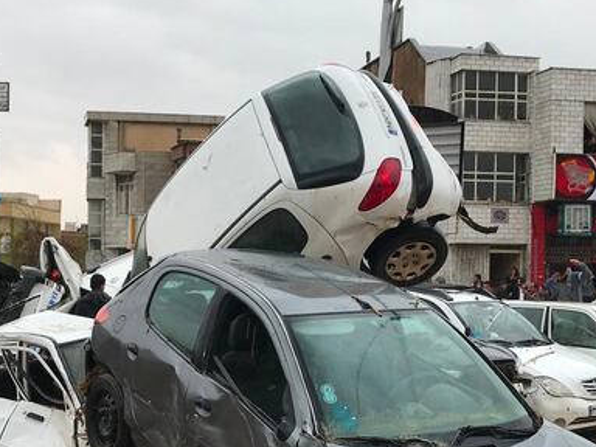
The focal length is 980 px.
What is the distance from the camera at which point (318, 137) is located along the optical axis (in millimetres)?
7048

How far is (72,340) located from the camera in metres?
7.05

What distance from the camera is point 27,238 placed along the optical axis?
62990 mm

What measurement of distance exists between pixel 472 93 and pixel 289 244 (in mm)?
30468

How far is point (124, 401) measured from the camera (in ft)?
19.6

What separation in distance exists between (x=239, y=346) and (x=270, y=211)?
1914 mm

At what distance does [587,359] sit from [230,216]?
5.88 meters

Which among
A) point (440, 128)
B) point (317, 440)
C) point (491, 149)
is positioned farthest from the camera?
point (491, 149)

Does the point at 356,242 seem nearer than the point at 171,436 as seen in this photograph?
No

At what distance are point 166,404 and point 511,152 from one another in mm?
32165

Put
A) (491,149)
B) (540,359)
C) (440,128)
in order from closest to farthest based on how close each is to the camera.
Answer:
(540,359) < (440,128) < (491,149)

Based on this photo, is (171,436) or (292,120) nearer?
(171,436)

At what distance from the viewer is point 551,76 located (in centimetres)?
3552

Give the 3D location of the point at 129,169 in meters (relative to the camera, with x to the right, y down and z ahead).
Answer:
(-8.28, -2.61, 48.16)

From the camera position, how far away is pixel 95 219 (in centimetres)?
5108

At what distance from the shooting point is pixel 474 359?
220 inches

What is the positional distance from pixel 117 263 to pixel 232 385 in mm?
7188

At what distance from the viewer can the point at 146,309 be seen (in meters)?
6.22

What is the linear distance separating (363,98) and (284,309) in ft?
7.59

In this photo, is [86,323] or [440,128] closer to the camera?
[86,323]

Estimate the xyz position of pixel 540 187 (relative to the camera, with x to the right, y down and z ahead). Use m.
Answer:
(8.63, -1.28, 34.96)

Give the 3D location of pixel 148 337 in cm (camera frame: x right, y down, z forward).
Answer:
(-92, 70, 598)

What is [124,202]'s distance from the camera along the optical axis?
161ft
